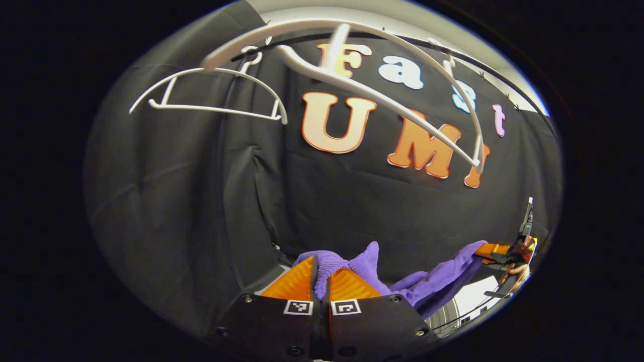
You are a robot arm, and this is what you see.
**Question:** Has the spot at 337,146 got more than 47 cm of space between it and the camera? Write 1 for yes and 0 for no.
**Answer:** 1

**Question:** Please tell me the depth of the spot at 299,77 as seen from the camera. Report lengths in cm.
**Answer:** ~69.1 cm

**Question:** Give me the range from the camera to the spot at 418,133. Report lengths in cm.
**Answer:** ~61.1 cm

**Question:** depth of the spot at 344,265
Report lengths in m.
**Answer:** ~0.115 m

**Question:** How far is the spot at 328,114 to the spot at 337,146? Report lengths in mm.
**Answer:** ~186 mm

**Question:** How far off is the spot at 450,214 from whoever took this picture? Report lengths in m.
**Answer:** ~0.681 m

